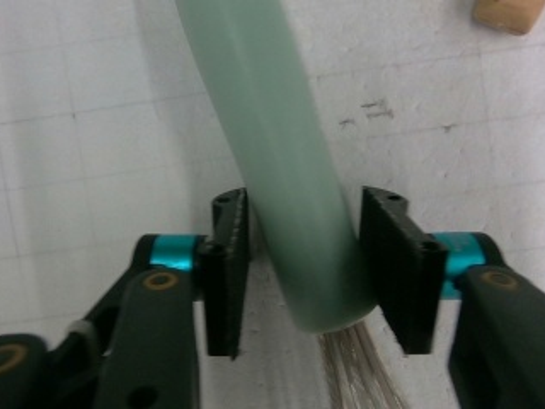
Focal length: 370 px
Which is further off, pixel (264, 65) or pixel (527, 132)?
(A) pixel (264, 65)
(B) pixel (527, 132)
(B)
Which is further off, pixel (225, 229) or pixel (457, 176)?
(A) pixel (225, 229)
(B) pixel (457, 176)
(B)
Which is further off, pixel (407, 387) or the mint-green whisk handle at (281, 154)?
(A) pixel (407, 387)
(B) the mint-green whisk handle at (281, 154)
(A)
Which is further off, pixel (384, 215) or pixel (133, 159)?
(A) pixel (133, 159)
(B) pixel (384, 215)
(A)
distance from pixel (407, 387) to the mint-green whisk handle at (281, 154)?
(A) 13.1 centimeters
(B) 8.2 centimeters
(C) 32.9 centimeters
(D) 20.7 centimeters
(B)
Using depth, how far is pixel (457, 176) from pixel (527, 132)?
2.4 centimeters
